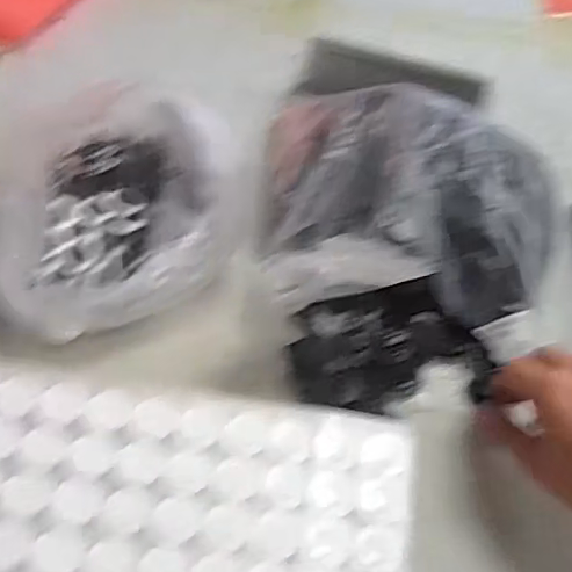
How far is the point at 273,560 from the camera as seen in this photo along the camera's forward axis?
35.3 cm

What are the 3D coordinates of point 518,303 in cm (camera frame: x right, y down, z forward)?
(17.0, 1.4, 46.5)

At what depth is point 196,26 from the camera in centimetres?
76.2

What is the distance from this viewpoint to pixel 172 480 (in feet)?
1.243

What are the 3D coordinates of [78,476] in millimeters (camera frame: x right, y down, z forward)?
(-120, 112, 378)

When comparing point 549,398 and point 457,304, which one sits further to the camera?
point 457,304

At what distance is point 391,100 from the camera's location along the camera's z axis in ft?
1.678

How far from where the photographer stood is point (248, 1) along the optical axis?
82.1 centimetres

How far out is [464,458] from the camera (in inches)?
17.30

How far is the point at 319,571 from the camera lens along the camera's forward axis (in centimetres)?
34.9

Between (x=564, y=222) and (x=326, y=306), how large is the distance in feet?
0.791

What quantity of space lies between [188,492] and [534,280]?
0.287 meters

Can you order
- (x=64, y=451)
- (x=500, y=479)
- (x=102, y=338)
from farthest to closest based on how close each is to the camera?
(x=102, y=338), (x=500, y=479), (x=64, y=451)

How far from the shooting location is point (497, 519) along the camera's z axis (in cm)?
41.3

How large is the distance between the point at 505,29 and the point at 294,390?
54.6cm

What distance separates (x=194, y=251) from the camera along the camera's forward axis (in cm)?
48.9

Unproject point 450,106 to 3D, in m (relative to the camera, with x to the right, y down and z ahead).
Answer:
(0.131, -0.140, 0.514)

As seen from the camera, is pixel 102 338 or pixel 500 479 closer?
pixel 500 479

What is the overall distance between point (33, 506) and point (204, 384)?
0.448 feet

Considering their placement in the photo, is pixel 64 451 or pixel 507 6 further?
pixel 507 6

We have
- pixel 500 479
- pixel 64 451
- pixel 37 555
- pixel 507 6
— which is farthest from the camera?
pixel 507 6

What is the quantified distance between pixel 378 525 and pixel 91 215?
0.315 metres

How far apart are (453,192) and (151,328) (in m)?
0.243
